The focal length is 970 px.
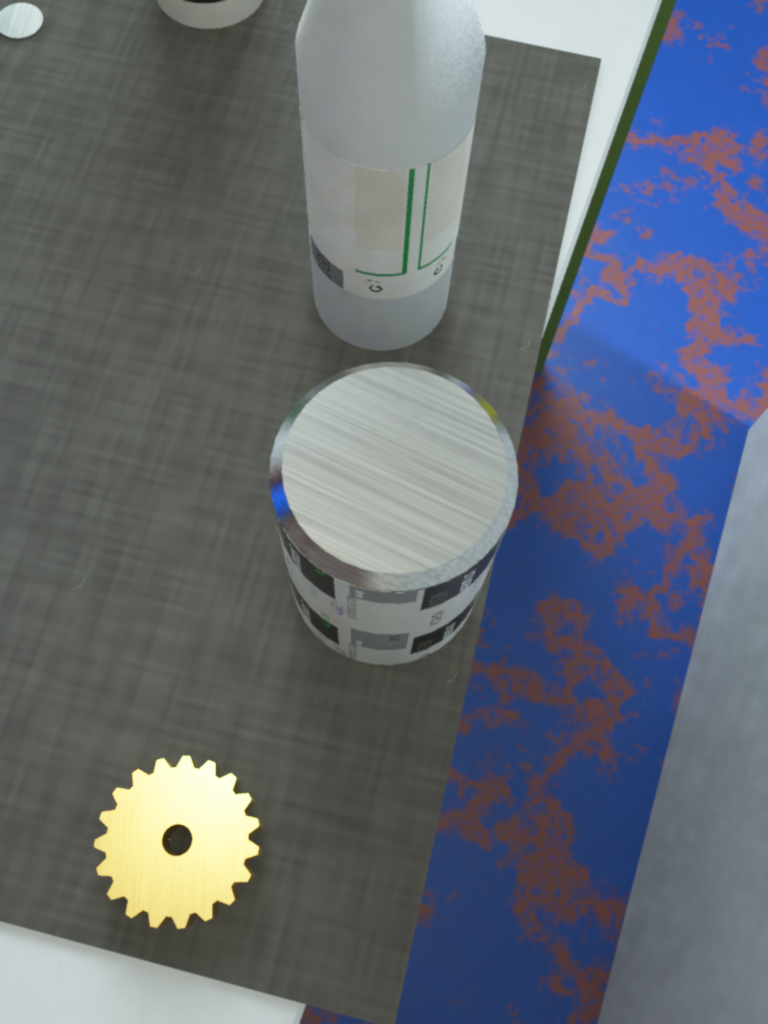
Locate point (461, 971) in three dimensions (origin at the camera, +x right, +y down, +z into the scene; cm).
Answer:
(8.6, 51.3, 107.8)

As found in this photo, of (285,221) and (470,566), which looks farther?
(285,221)

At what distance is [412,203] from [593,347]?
1080 mm

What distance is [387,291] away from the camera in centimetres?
38.0

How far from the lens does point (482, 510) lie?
0.279m

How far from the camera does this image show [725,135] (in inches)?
59.34

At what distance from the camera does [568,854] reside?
1125 mm

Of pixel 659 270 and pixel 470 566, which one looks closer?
pixel 470 566

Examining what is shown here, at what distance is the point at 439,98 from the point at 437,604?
0.154m

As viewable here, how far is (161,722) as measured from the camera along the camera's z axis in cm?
36.4

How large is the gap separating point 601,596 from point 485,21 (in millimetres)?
854

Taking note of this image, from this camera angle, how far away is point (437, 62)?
28.5 cm

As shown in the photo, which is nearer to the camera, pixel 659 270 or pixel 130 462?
pixel 130 462

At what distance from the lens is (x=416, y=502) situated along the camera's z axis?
11.01 inches

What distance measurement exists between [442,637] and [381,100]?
182mm

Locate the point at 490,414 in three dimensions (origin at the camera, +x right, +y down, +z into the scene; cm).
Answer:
(3.2, -2.9, 29.2)

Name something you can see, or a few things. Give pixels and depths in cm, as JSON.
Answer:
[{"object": "gear", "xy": [152, 855], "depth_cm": 33.3}, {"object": "coin", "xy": [20, 21], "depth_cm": 48.2}]

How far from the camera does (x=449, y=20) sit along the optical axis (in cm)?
27.9
